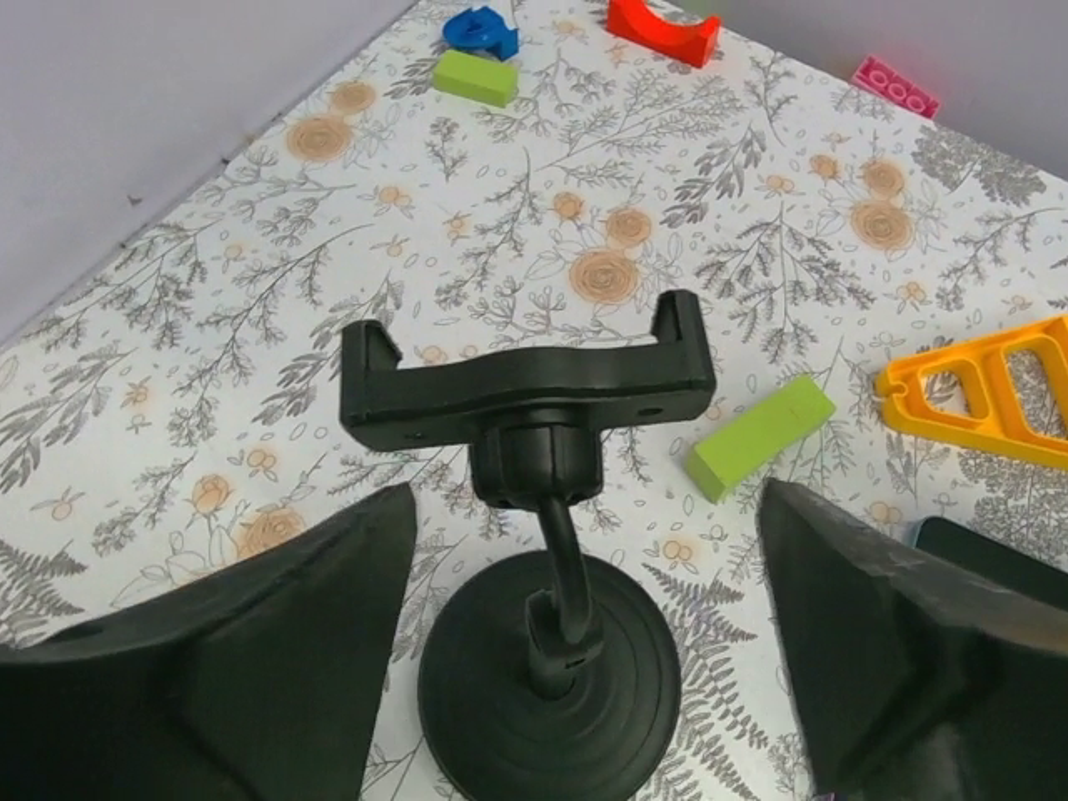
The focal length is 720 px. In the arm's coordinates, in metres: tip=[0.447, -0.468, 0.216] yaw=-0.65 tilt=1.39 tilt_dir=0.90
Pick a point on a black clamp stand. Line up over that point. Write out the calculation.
Black clamp stand: at (528, 705)
Going straight down, the gripper lands at: (587, 498)
Error right in the image: about -0.013 m
Error up in the image: about -0.017 m
Image right, in the arm's axes = (cos(yaw), sin(yaw)) = (cos(-0.65), sin(-0.65)) = (0.796, -0.605)
Image up, in the arm's axes = (-sin(yaw), cos(yaw)) = (0.605, 0.796)
Move = error right * image right + error up * image up = -0.013 * (0.796, -0.605) + (-0.017) * (0.605, 0.796) = (-0.021, -0.006) m
Target = tip + move = (0.447, -0.468) + (-0.021, -0.006) = (0.426, -0.474) m
Length of the move = sqrt((-0.021)^2 + (-0.006)^2) = 0.022 m
Lined up to begin with (within 0.02 m)? 0.022 >= 0.02, so no
